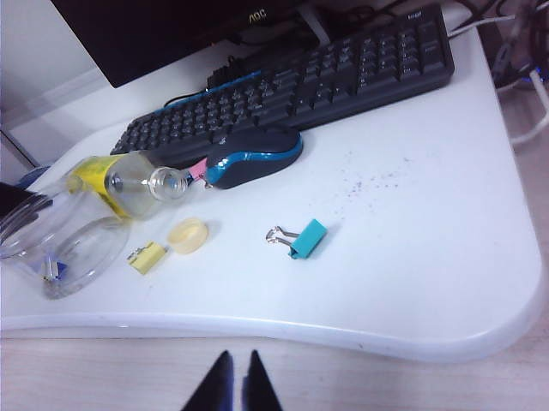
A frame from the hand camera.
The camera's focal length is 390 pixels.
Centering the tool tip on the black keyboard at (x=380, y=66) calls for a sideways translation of 3.8 inches to the right.
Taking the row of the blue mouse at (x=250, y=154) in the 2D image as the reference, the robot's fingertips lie below it.
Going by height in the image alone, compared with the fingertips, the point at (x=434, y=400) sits lower.
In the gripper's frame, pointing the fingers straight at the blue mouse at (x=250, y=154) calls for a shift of 0.8 inches to the left and 2.3 inches down.
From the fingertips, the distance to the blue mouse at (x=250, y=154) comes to 10.2 inches.
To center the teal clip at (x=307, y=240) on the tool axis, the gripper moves 0.9 inches to the right and 2.6 inches down.
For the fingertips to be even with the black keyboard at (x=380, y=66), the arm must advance 12.6 inches.
